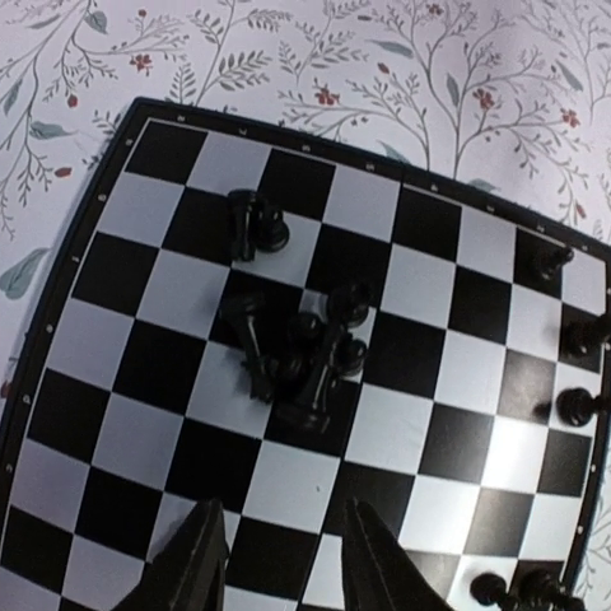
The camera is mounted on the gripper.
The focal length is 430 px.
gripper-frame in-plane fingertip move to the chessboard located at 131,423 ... Left: 6.0 cm; down: 2.6 cm
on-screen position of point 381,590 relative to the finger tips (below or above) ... Below
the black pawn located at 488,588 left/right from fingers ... Right: 8.8 cm
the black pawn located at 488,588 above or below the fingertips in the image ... Below
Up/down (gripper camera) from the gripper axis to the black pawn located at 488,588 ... Down
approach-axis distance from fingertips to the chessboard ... 6.1 cm
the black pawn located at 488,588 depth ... 14.4 cm
